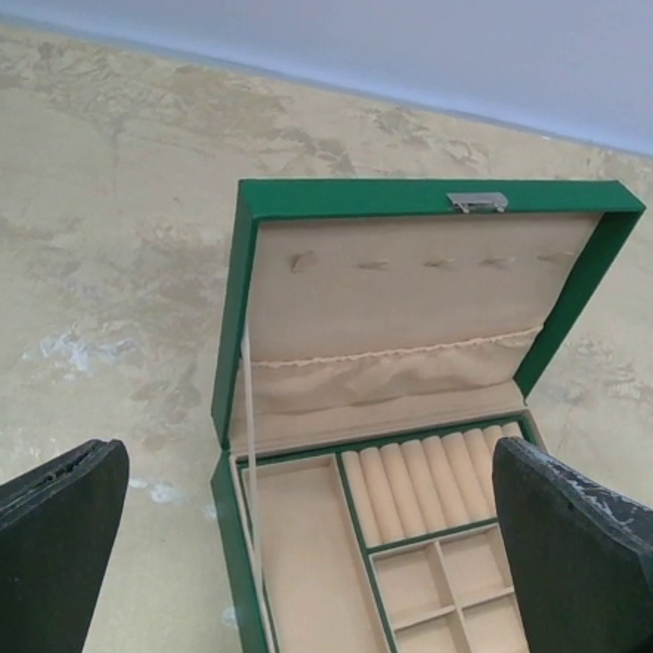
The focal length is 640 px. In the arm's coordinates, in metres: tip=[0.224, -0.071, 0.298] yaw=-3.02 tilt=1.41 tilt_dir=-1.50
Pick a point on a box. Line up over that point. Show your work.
Box: pixel (411, 284)
Where the gripper would land: (194, 635)
Error right in the image: about 0.086 m
Error up in the image: about 0.164 m
Image right, in the arm's axes = (cos(yaw), sin(yaw)) = (cos(-3.02), sin(-3.02)) = (-0.993, -0.121)
Image up, in the arm's axes = (-sin(yaw), cos(yaw)) = (0.121, -0.993)
Move = error right * image right + error up * image up = 0.086 * (-0.993, -0.121) + 0.164 * (0.121, -0.993) = (-0.066, -0.173) m
Goal = tip + move = (0.224, -0.071) + (-0.066, -0.173) = (0.158, -0.244) m
Distance to move = sqrt((-0.066)^2 + (-0.173)^2) = 0.185 m
Already lined up (within 0.02 m)? 0.185 >= 0.02, so no
